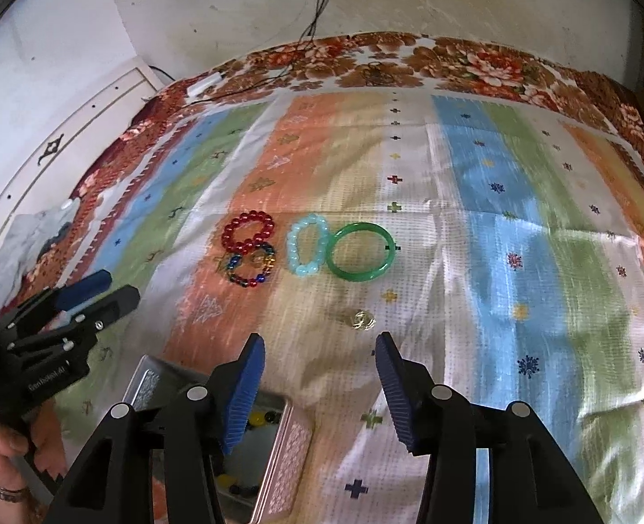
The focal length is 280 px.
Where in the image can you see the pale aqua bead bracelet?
[308, 251]

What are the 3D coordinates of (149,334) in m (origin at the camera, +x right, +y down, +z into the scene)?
(-0.205, 0.084, 0.272)

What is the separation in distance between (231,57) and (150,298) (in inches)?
41.36

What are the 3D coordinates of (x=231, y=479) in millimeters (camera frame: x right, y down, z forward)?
(-77, 179, 167)

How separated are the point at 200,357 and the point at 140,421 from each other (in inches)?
8.11

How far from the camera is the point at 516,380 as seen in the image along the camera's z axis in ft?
0.587

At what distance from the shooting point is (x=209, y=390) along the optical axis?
0.251ft

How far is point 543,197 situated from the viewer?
28.4 centimetres

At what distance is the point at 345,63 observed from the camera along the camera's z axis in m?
0.670

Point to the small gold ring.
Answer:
(360, 320)

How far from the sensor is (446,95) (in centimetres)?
50.3

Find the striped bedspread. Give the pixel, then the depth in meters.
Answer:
(505, 259), 0.249 meters

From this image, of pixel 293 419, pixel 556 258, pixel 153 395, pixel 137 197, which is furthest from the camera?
pixel 137 197

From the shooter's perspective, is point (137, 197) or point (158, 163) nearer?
point (137, 197)

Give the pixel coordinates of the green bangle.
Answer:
(360, 251)

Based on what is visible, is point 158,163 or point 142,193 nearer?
point 142,193

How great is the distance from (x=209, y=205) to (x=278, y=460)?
14.41 inches

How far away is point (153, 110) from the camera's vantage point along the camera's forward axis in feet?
2.666

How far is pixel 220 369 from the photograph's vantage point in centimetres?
8.9

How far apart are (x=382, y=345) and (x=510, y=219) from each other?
272 mm

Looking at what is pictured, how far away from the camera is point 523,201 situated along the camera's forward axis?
28.4cm
